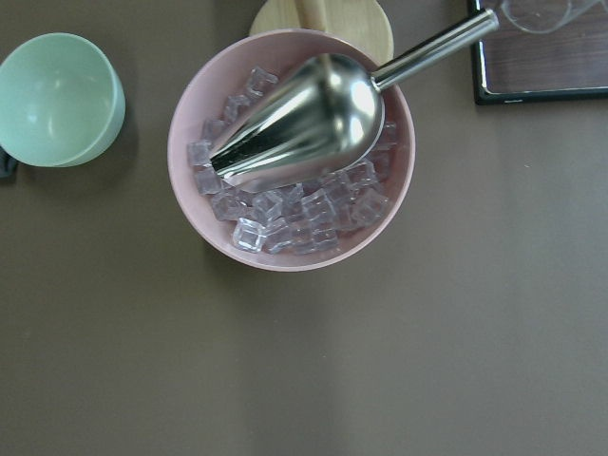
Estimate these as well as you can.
In this picture, how far from the camera is the spot at x=412, y=440? Use centimeters. Answer in a sentence.
Answer:
In camera coordinates, the spot at x=412, y=440 has a depth of 40.7 centimeters.
From the camera, how far is the spot at x=337, y=324? Use centimeters. Answer in a sentence.
Answer:
From the viewpoint of this photo, the spot at x=337, y=324 is 42.6 centimeters away.
In this picture, how far from the camera is the spot at x=273, y=369? Use centimeters. Answer in a sentence.
Answer:
Relative to the camera, the spot at x=273, y=369 sits at a depth of 42.8 centimeters.
In this image, is the spot at x=258, y=87 over 60 centimeters away from the camera? (yes/no)
Answer:
no
From the camera, how far is the spot at x=396, y=328? Use centimeters. Answer in a sentence.
Answer:
The photo places the spot at x=396, y=328 at a depth of 41.9 centimeters.
The spot at x=337, y=324 from the spot at x=396, y=328, distance? Use centimeters. Answer in a sentence.
Answer:
From the spot at x=337, y=324 to the spot at x=396, y=328 it is 5.6 centimeters.
